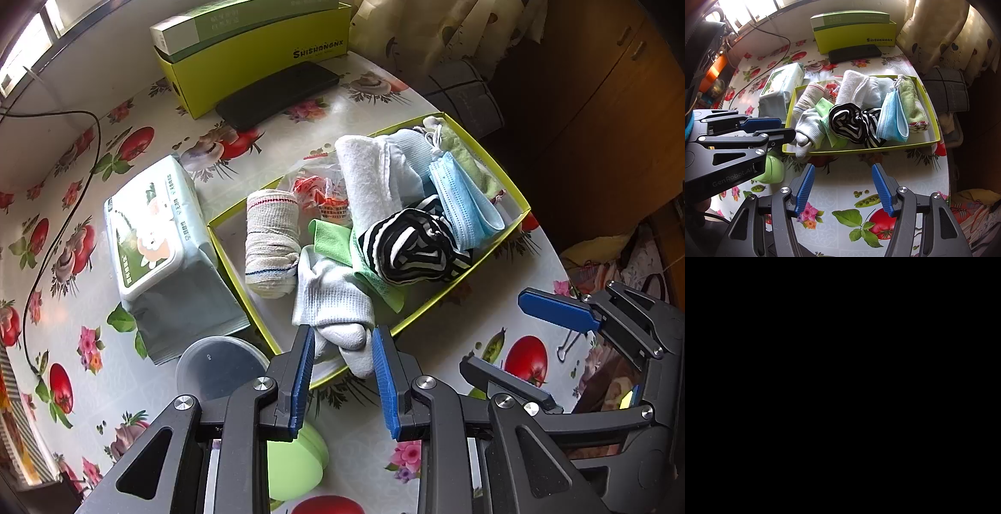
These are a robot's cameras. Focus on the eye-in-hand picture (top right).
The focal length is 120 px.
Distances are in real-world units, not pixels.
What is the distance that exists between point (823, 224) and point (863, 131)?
179 millimetres

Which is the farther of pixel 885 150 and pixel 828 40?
pixel 828 40

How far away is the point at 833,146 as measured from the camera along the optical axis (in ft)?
0.646

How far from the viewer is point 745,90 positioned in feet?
1.230

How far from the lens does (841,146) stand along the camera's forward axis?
0.207 meters

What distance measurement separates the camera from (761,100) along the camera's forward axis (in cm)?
22.6

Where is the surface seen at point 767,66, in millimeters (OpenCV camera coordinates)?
(-345, -307, 410)

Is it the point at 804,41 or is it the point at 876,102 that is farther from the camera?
the point at 804,41

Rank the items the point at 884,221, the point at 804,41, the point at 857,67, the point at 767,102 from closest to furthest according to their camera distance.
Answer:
1. the point at 884,221
2. the point at 767,102
3. the point at 857,67
4. the point at 804,41

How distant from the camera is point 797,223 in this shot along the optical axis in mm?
177

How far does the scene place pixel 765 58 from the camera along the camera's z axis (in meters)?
0.454

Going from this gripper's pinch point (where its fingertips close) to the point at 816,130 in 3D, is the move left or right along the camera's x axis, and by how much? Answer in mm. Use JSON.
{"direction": "left", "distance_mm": 44}

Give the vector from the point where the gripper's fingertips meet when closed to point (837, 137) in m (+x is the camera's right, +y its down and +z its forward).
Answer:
(-0.010, -0.030, 0.067)

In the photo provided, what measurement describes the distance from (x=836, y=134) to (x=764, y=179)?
0.478ft

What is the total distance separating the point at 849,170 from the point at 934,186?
6.63 inches

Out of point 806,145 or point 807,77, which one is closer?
point 806,145

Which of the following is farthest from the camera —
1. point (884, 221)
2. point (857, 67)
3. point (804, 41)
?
point (804, 41)

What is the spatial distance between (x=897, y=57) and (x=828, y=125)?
320mm

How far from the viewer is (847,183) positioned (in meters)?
0.196

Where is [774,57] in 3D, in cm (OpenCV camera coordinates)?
(-33.3, -37.8, 43.7)

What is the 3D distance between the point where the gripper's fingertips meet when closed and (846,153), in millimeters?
59

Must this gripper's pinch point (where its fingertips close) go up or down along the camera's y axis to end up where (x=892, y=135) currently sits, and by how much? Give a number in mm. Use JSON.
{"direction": "up", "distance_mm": 35}

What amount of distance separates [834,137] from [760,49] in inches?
26.05

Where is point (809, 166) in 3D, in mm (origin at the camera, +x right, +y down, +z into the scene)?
(-31, 30, 109)

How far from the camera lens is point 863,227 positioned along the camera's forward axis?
0.161m

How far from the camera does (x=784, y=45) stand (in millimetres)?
437

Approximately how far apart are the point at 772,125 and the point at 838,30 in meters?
0.347
